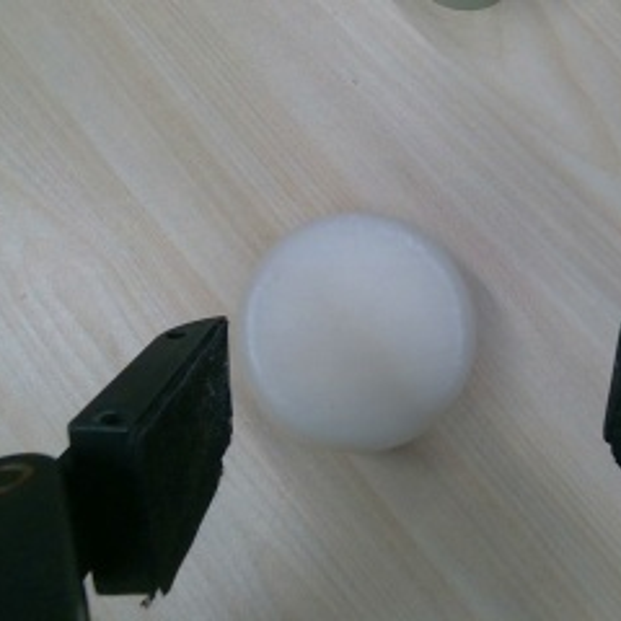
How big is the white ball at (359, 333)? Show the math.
Real size ≈ 6.2 cm
Edges: (359, 216), (359, 448)
Size in the image = 448 − 216 = 232 px
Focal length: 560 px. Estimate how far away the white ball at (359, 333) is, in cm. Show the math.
Distance = focal length × real size / size in the image = 560 × 6.2 / 232 = 15.0 cm
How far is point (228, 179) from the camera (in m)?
0.188
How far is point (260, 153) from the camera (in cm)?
19.0
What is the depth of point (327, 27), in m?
0.196
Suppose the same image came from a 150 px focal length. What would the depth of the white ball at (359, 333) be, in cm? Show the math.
Distance = focal length × real size / size in the image = 150 × 6.2 / 232 = 4.0 cm
